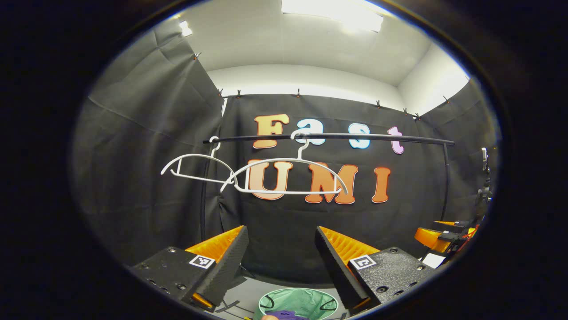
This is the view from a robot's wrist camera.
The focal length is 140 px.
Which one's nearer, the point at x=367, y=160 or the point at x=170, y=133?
the point at x=170, y=133
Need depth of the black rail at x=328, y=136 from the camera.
14.1 inches
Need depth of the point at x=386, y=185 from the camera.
32.2 inches
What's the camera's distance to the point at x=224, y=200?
38.2 inches
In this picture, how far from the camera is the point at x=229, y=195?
38.4 inches
